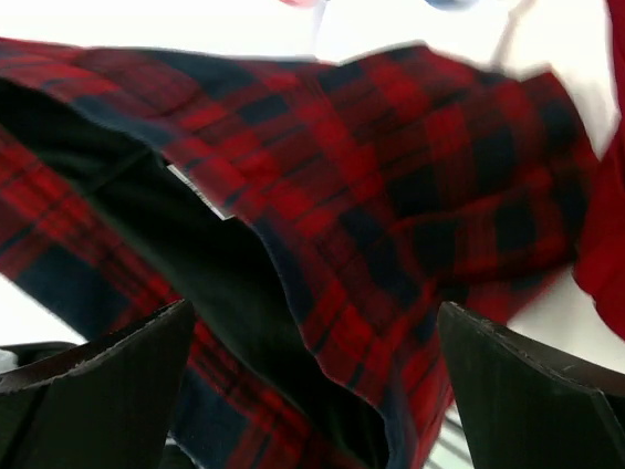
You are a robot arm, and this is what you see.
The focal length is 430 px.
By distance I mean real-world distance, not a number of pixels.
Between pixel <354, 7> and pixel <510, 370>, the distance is 89.0 centimeters.
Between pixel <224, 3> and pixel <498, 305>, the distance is 75.8 centimeters.
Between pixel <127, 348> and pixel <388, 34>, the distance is 75.1 centimeters.
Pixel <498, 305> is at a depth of 33.8 centimeters.
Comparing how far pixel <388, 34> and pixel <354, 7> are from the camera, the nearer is pixel <388, 34>.
